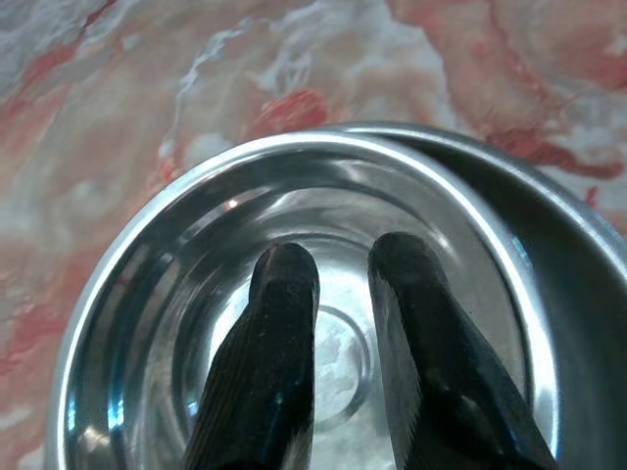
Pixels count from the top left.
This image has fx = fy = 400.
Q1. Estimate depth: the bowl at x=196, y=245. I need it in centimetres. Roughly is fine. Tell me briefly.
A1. 16 centimeters, roughly.

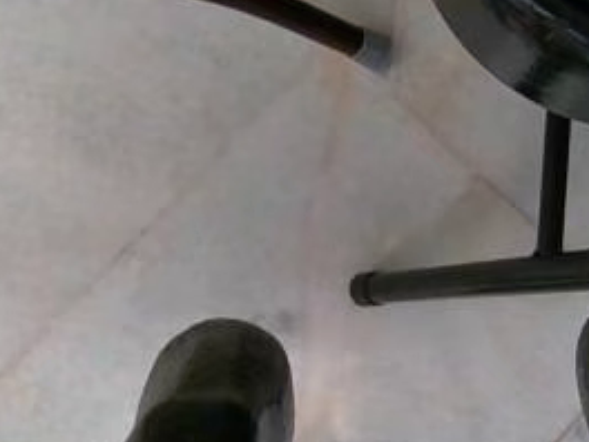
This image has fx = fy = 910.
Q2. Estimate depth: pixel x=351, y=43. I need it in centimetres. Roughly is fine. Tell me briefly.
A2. 65 centimeters, roughly.

